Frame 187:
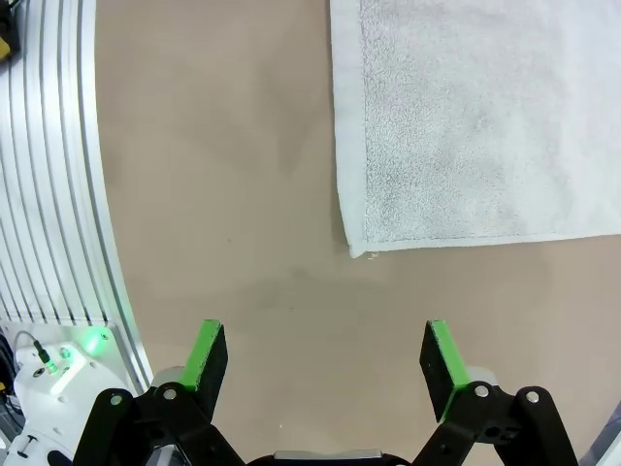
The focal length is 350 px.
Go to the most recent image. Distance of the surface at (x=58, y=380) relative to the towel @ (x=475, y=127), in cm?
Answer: around 52.5 centimeters
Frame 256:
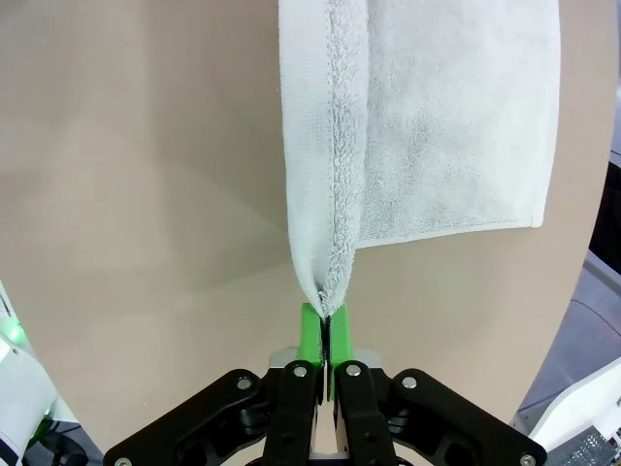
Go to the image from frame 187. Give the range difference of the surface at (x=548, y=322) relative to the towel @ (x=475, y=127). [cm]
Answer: around 5.8 centimeters
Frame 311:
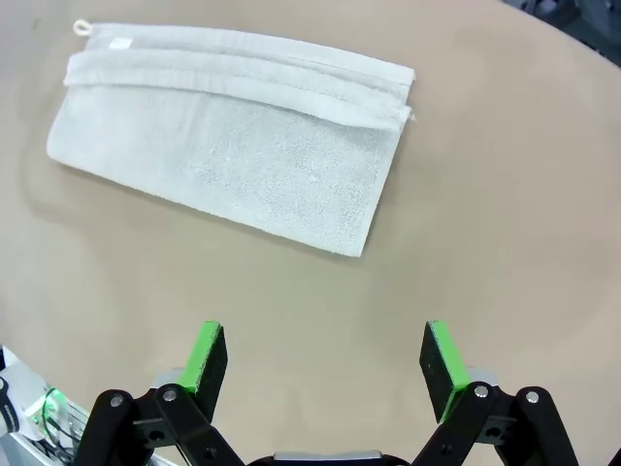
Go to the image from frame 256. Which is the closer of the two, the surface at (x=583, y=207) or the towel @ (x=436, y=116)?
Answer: the towel @ (x=436, y=116)
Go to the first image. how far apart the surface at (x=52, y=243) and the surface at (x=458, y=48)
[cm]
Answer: around 47.4 centimeters
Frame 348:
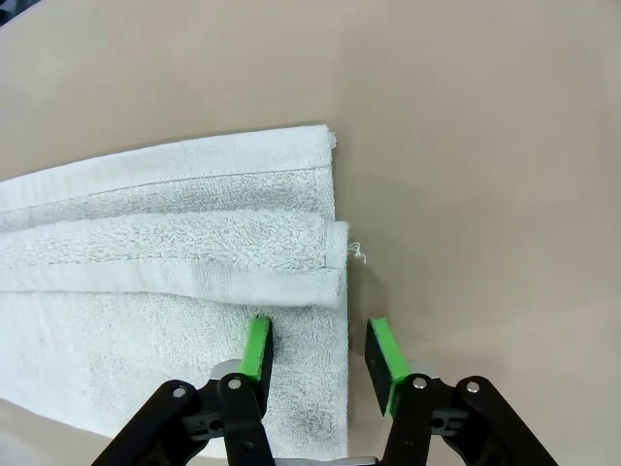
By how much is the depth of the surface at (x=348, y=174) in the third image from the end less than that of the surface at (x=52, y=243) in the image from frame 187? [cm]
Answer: 23.0 centimeters
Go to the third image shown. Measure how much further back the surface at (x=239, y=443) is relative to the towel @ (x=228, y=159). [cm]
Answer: around 4.5 centimeters
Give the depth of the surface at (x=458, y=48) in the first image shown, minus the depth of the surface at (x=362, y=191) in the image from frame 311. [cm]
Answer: -9.6 centimeters
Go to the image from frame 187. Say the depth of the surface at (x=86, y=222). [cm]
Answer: around 35.4 centimeters
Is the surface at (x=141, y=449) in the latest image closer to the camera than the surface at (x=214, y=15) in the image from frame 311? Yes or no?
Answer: yes
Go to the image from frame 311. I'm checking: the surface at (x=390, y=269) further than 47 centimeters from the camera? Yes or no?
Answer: no
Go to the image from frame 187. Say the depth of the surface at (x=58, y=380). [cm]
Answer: around 34.6 centimeters
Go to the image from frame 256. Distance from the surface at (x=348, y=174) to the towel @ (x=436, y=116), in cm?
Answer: around 13.5 centimeters
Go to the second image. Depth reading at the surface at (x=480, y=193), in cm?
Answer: around 25.7 centimeters
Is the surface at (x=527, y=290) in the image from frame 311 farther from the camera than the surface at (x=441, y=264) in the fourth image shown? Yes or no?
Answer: yes
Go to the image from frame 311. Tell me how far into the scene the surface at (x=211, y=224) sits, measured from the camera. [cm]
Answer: around 30.5 centimeters
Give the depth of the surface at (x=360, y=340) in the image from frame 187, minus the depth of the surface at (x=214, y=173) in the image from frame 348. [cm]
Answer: 11.3 centimeters
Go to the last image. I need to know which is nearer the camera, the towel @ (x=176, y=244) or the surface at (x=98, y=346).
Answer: the towel @ (x=176, y=244)
